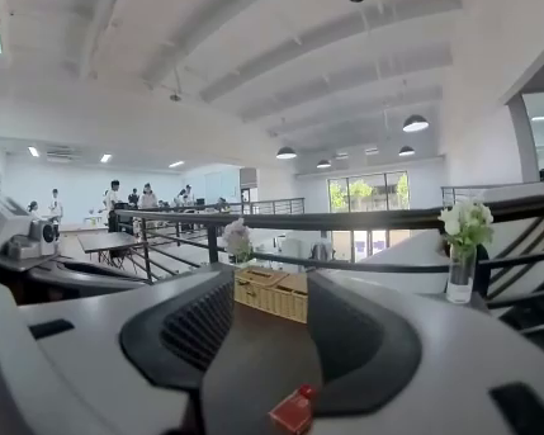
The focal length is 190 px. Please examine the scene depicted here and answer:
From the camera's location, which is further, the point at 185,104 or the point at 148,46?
the point at 185,104

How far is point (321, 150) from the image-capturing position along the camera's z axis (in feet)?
18.21

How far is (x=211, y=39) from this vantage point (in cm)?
206.2

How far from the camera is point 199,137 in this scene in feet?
13.71

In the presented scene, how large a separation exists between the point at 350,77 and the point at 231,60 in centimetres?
262.5

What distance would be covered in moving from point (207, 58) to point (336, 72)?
2.73m

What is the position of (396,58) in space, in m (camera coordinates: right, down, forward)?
(2.561, -3.030, 2.604)

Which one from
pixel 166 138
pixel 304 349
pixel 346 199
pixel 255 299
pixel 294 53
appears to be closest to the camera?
pixel 304 349

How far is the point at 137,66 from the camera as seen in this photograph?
7.538 feet

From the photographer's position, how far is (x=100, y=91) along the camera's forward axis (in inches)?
88.16

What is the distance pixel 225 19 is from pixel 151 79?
2.10m

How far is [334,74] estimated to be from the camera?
3323 mm

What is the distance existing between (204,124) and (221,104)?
2.438 ft

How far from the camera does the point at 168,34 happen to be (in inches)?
71.37

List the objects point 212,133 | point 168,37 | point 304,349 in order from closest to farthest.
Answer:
point 304,349
point 168,37
point 212,133

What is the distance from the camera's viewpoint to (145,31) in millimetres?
1599

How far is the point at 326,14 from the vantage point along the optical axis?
1799 mm

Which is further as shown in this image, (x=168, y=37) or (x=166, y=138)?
(x=166, y=138)

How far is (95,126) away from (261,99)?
3.85 meters

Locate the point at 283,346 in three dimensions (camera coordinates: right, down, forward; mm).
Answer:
(28, 314, 434)

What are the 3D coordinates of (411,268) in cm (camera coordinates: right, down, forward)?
(54.9, 22.0, 67.4)

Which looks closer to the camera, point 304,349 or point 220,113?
point 304,349

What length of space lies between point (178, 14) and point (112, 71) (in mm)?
1745
